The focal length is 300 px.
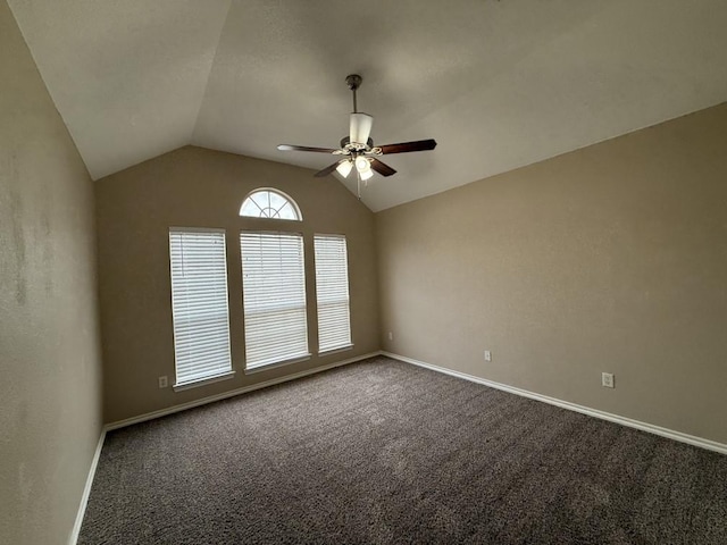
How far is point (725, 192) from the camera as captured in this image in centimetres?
217

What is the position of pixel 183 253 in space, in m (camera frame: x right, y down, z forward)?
(-2.00, -0.21, 3.37)

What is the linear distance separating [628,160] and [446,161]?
5.36ft

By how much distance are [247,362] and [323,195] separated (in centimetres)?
249

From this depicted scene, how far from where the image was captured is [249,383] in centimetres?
375

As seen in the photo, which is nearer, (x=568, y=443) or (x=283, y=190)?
(x=568, y=443)

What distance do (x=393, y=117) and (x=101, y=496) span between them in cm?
378

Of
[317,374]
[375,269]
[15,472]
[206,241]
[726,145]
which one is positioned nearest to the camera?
[15,472]

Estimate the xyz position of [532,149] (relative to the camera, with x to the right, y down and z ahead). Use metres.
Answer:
(1.68, -1.23, 3.03)

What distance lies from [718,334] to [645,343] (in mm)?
423

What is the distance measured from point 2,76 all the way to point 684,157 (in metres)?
3.99

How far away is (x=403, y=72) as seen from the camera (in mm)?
2350

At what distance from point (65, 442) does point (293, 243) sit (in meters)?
2.93

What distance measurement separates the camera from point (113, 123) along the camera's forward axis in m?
2.21

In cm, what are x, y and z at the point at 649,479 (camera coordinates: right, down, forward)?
(186, 135, 197)

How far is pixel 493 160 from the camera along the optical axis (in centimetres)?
332

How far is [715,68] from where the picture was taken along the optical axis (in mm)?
2000

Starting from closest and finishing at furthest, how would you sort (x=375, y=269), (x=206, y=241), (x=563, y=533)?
1. (x=563, y=533)
2. (x=206, y=241)
3. (x=375, y=269)

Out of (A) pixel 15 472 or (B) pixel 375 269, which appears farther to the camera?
(B) pixel 375 269

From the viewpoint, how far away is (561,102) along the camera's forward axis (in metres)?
2.50

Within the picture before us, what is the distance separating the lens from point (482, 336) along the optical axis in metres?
3.72

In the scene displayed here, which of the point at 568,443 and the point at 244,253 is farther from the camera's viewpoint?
the point at 244,253

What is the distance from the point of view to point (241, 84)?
94.7 inches
